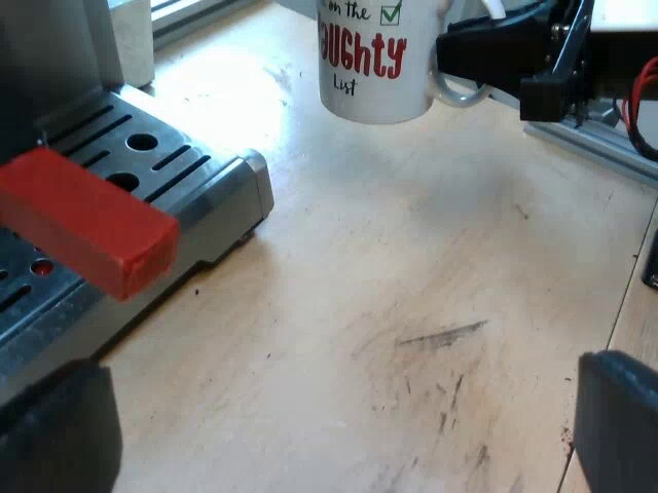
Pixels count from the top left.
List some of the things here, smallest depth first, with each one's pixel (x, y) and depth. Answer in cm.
1. red rectangular block: [115, 240], 15.1 cm
2. silver espresso machine: [63, 88], 39.8 cm

